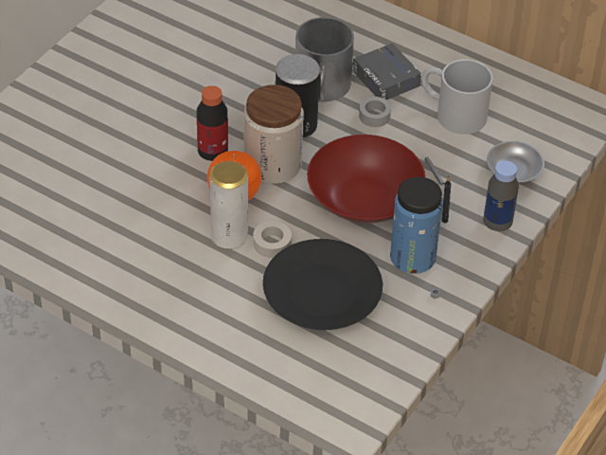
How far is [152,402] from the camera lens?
3.294m

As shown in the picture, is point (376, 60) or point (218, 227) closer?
point (218, 227)

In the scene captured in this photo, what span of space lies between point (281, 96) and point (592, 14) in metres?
0.605

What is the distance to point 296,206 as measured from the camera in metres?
2.517

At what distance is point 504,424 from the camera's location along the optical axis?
3.280 meters

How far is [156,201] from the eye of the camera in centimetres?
251.7

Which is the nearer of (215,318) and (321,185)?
(215,318)

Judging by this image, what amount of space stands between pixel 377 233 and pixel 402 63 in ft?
1.120

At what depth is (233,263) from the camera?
2.438m

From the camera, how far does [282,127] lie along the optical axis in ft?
8.084

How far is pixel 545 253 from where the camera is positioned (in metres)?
3.217

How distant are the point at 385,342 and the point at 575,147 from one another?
492 mm

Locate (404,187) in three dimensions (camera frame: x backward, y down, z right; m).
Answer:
(-2.354, -0.056, 0.140)

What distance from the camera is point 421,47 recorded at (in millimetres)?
2762

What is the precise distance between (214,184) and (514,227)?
45.7cm

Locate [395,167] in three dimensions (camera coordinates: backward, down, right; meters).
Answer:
(-2.551, -0.090, 0.138)

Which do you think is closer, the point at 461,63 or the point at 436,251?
the point at 436,251

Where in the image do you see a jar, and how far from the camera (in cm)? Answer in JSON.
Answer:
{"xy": [416, 225], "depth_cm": 235.1}
